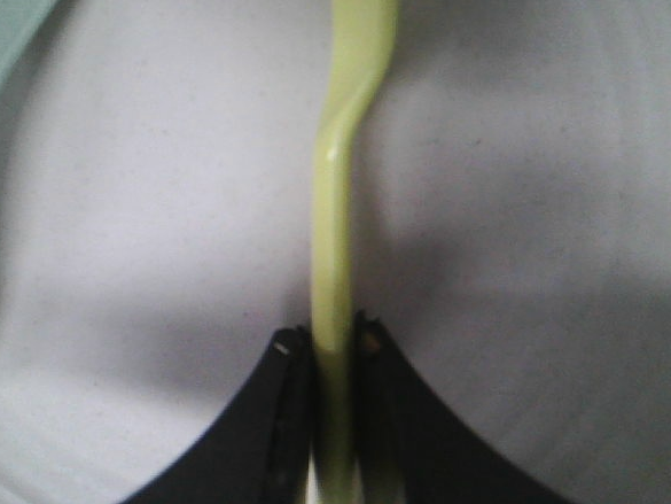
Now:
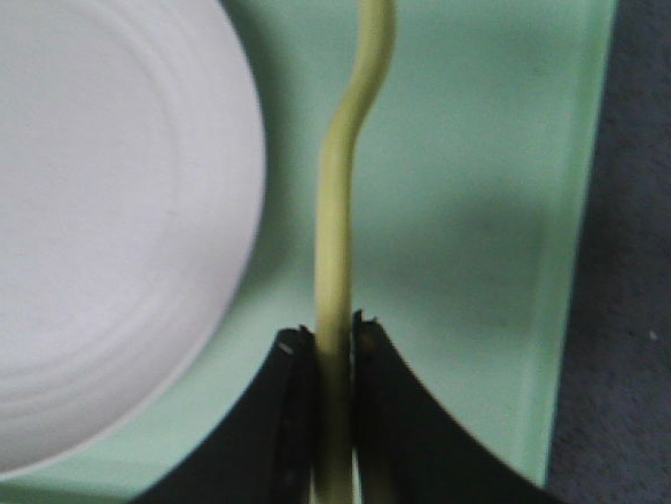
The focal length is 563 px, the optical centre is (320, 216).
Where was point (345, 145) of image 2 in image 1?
moved
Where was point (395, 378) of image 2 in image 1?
on the gripper
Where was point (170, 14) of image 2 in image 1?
out of view
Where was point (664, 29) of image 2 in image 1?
out of view
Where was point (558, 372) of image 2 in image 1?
out of view
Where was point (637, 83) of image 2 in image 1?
out of view
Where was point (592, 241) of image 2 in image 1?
out of view
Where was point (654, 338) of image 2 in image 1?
out of view
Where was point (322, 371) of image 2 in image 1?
on the gripper
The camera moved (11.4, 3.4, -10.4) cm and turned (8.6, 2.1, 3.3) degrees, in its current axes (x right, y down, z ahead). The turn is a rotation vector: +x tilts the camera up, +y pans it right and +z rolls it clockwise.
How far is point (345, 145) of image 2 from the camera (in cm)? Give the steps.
Same point in image 1: it moved, so can't triangulate
Depth ≈ 11.0 cm
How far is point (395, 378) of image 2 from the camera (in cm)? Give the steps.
Same point in image 1: it moves with the camera, so can't triangulate
Depth ≈ 8.9 cm
